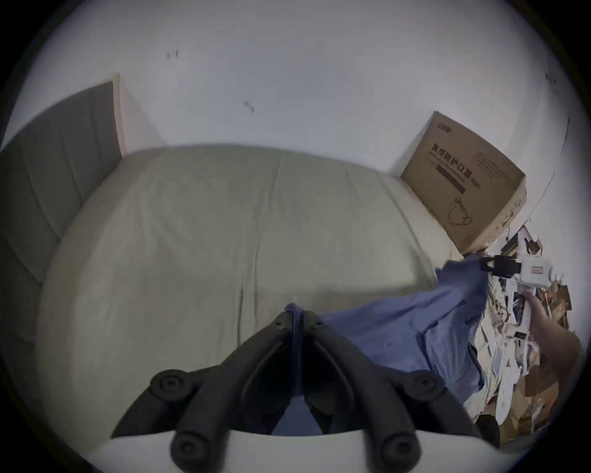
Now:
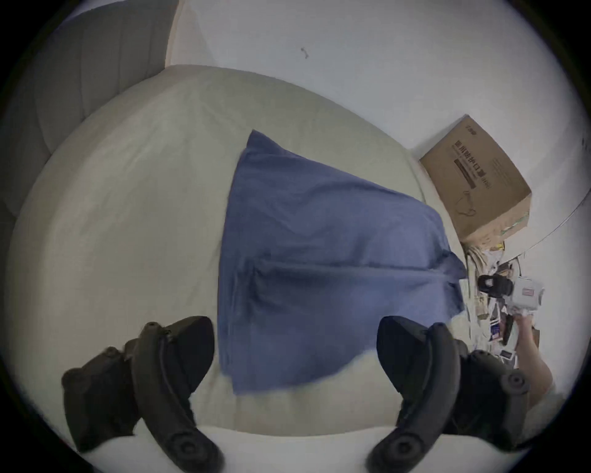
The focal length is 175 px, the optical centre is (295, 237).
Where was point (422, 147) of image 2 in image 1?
[399, 163]
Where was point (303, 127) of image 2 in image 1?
[256, 218]
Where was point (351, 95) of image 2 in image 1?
[310, 138]
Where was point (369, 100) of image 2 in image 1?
[330, 137]
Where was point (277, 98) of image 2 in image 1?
[227, 181]
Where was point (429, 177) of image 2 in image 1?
[415, 194]
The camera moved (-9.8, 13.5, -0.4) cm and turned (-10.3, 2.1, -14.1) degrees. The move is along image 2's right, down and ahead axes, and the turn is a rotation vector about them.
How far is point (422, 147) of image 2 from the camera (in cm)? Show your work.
In image 1: (399, 163)
Lens distortion: too large to triangulate
Depth by eye ≈ 80.8 cm
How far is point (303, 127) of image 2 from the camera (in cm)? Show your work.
In image 1: (256, 218)
Lens distortion: too large to triangulate
Depth by eye ≈ 36.9 cm
